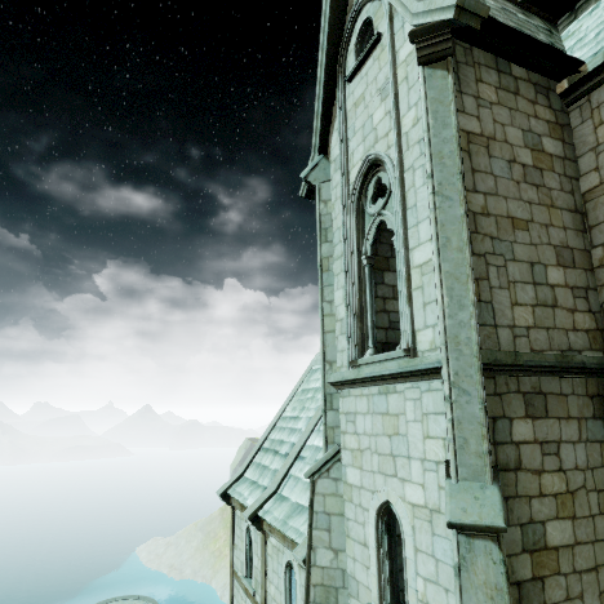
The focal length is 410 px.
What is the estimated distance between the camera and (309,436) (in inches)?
545

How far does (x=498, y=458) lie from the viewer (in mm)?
5556

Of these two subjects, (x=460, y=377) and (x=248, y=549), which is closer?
(x=460, y=377)

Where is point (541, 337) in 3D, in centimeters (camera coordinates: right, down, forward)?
(370, 58, 642)

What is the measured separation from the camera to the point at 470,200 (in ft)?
21.4

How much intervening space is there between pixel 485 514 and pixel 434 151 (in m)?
5.21

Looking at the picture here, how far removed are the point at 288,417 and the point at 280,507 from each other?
5.18 meters

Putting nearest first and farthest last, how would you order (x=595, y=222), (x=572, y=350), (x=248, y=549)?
(x=572, y=350) < (x=595, y=222) < (x=248, y=549)

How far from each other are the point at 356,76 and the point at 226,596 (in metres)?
83.6

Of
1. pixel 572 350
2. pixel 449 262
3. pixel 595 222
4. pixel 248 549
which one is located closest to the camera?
pixel 449 262

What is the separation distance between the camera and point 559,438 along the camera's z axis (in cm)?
612

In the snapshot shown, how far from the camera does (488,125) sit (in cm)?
719

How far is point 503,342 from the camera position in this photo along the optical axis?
6061 millimetres

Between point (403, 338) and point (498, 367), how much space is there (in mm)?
1682

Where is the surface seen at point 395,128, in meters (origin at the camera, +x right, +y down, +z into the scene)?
(1.69, -3.10, 7.80)

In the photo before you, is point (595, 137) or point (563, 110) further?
point (563, 110)

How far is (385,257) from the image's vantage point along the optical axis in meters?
10.2

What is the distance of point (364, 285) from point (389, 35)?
15.7 ft

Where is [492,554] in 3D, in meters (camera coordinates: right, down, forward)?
(2.30, 3.06, 4.80)

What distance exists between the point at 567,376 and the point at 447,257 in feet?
9.03

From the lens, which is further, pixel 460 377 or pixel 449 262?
pixel 449 262

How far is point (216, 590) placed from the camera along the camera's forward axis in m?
72.5

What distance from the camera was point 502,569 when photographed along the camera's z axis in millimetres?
4690
